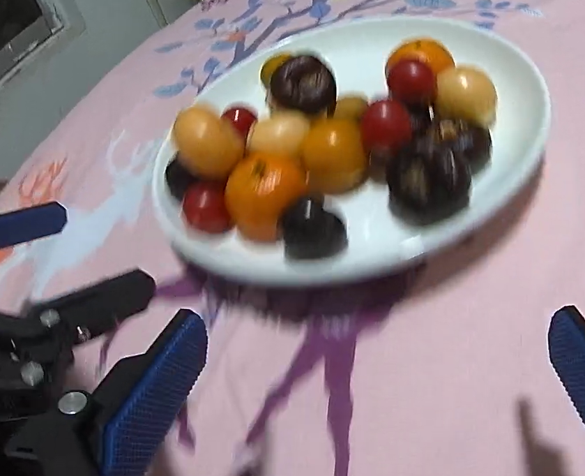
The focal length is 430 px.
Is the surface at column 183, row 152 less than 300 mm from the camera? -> yep
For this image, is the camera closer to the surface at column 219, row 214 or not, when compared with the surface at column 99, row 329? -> nope
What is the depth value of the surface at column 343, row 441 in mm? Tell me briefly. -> Somewhere near 168 mm.
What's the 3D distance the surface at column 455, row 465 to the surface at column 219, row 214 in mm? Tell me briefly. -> Estimated: 173 mm.
